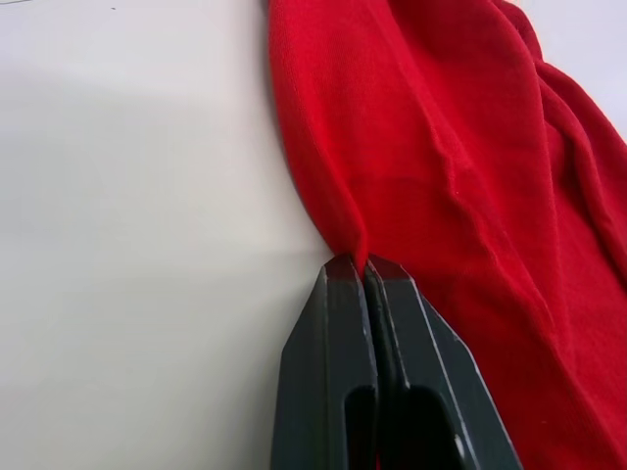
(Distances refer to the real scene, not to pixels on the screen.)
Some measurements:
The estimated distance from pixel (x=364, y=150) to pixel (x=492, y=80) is 73 mm.
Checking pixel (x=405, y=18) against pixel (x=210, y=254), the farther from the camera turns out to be pixel (x=405, y=18).
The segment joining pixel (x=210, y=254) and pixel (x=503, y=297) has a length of 68 mm.
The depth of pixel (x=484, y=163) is 127 mm.
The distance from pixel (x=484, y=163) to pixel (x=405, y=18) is 70 mm.
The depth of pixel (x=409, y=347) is 62 mm.
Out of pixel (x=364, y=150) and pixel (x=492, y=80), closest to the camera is pixel (x=364, y=150).
